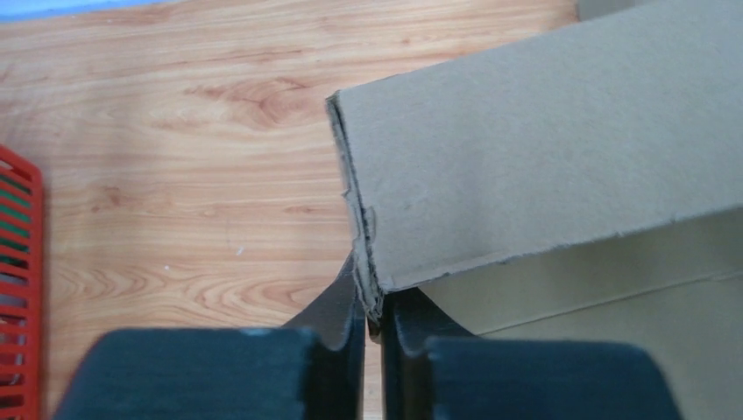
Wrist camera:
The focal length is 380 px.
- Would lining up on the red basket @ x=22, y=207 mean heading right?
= no
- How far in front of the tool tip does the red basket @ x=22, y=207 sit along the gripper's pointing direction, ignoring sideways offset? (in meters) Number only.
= 0.123
